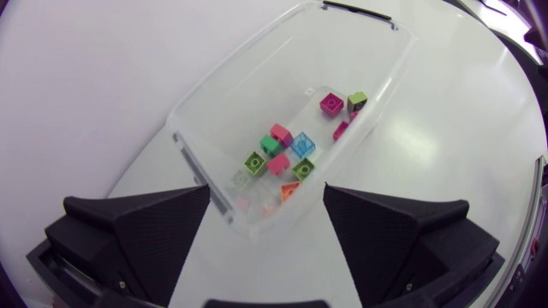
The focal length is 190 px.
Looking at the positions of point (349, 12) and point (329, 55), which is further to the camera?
point (329, 55)

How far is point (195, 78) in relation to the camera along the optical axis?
500mm

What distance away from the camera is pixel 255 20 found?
1.634 ft

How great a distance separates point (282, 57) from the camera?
0.933 feet

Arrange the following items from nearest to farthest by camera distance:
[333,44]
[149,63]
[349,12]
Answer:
1. [349,12]
2. [333,44]
3. [149,63]

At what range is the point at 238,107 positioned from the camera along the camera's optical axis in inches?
11.05

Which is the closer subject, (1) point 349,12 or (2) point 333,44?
(1) point 349,12

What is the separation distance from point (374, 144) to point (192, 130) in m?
0.283

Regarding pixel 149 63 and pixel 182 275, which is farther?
pixel 149 63

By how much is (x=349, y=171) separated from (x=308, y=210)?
0.090 m

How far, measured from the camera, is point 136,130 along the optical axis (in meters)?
0.461

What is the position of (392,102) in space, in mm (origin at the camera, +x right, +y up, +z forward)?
(242, 71, 309)

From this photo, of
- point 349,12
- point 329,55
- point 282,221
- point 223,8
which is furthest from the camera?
point 223,8

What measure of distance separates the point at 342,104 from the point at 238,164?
0.683ft

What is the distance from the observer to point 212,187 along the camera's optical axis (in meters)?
0.155

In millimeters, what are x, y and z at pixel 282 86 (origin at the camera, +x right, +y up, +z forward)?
(27, 88, 316)

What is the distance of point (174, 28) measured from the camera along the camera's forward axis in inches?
14.71

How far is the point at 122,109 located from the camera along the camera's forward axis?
400mm

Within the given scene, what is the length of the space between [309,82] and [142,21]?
0.394 m

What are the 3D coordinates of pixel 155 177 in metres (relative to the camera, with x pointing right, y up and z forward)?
(-0.281, -0.097, 0.431)

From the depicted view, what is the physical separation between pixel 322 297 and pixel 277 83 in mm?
344

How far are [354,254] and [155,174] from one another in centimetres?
49.0

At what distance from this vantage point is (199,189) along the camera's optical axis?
9.5cm
